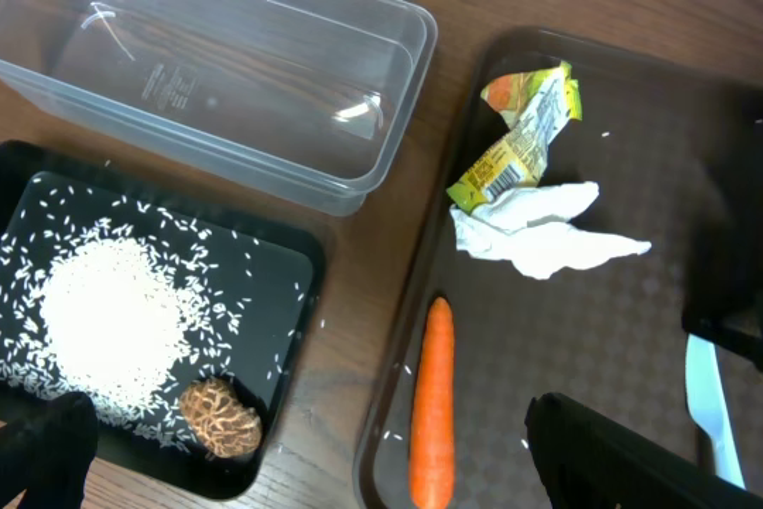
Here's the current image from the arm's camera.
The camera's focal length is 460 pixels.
Question: What's the fingertip-to-target distance if the target is the orange carrot at pixel (433, 403)? [centimetres] Digits only.
Answer: 24.4

Question: Is the gripper going to be short of the black tray at pixel (577, 334) even after moving 47 cm in the direction it points? Return a boolean.
Answer: False

Question: How far away along the pointing direction is the white tissue at pixel (517, 231) from the gripper fingertips? [centimetres] Digits only.
Answer: 23.0

